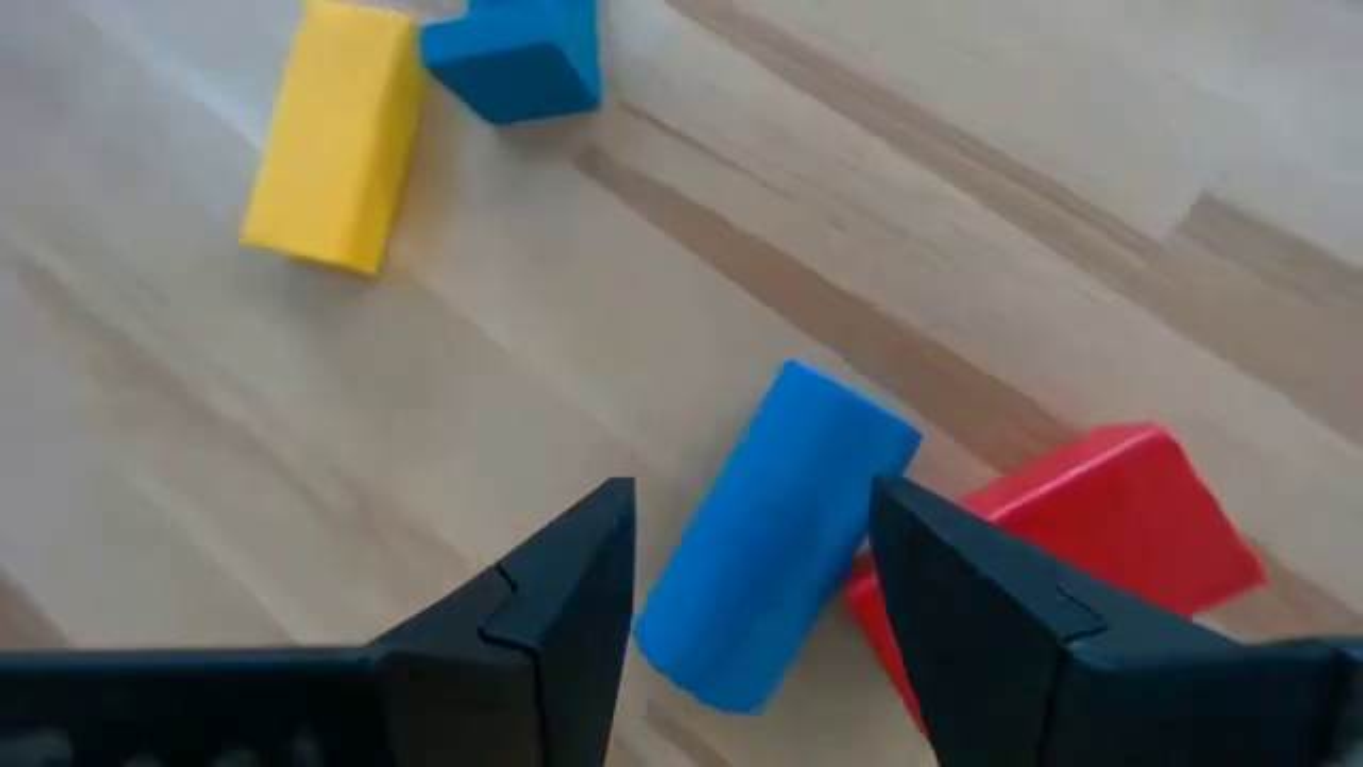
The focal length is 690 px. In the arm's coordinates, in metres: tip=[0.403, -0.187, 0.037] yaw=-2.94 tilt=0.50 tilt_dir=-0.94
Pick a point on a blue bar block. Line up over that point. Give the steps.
Blue bar block: pixel (772, 540)
Where the gripper would land: (774, 496)
Offset right in the picture ≈ -0.001 m
Offset up in the picture ≈ -0.008 m
Picture right, in the arm's axes = (cos(yaw), sin(yaw)) = (cos(-2.94), sin(-2.94)) = (-0.980, -0.200)
Picture up, in the arm's axes = (-sin(yaw), cos(yaw)) = (0.200, -0.980)
Move = offset right × picture right + offset up × picture up = -0.001 × (-0.980, -0.200) + (-0.008) × (0.200, -0.980) = (-0.001, 0.008) m
Target = tip + move = (0.403, -0.187) + (-0.001, 0.008) = (0.402, -0.179) m
Length of the move = √((-0.001)² + 0.008²) = 0.008 m
Lined up already (within 0.02 m)? 0.008 < 0.02, so yes
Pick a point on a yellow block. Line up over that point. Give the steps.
Yellow block: pixel (331, 131)
Where the gripper would land: (774, 496)
Offset right in the picture ≈ -0.105 m
Offset up in the picture ≈ 0.083 m
Picture right, in the arm's axes = (cos(yaw), sin(yaw)) = (cos(-2.94), sin(-2.94)) = (-0.980, -0.200)
Picture up, in the arm's axes = (-sin(yaw), cos(yaw)) = (0.200, -0.980)
Move = offset right × picture right + offset up × picture up = -0.105 × (-0.980, -0.200) + 0.083 × (0.200, -0.980) = (0.119, -0.060) m
Target = tip + move = (0.403, -0.187) + (0.119, -0.060) = (0.522, -0.247) m
Length of the move = √(0.119² + (-0.060)²) = 0.133 m
Lined up already (within 0.02 m)? 0.133 ≥ 0.02, so no
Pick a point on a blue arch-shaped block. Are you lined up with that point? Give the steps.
Blue arch-shaped block: pixel (512, 52)
Where the gripper would land: (774, 496)
Offset right in the picture ≈ -0.053 m
Offset up in the picture ≈ 0.089 m
Picture right, in the arm's axes = (cos(yaw), sin(yaw)) = (cos(-2.94), sin(-2.94)) = (-0.980, -0.200)
Picture up, in the arm's axes = (-sin(yaw), cos(yaw)) = (0.200, -0.980)
Move = offset right × picture right + offset up × picture up = -0.053 × (-0.980, -0.200) + 0.089 × (0.200, -0.980) = (0.070, -0.077) m
Target = tip + move = (0.403, -0.187) + (0.070, -0.077) = (0.473, -0.264) m
Length of the move = √(0.070² + (-0.077)²) = 0.104 m
Lined up (within 0.02 m)? 0.104 ≥ 0.02, so no
